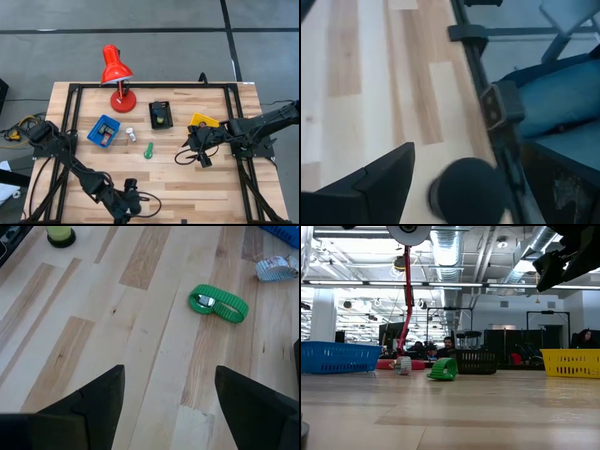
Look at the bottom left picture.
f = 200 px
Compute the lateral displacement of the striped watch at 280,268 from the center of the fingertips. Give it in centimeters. With respect to the gripper tips, the lateral displacement of the striped watch at 280,268 is 18.1 centimeters right.
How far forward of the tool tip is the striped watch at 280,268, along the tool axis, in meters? Counting only the direction the gripper points, the striped watch at 280,268 is ahead of the jaw tips by 0.222 meters.
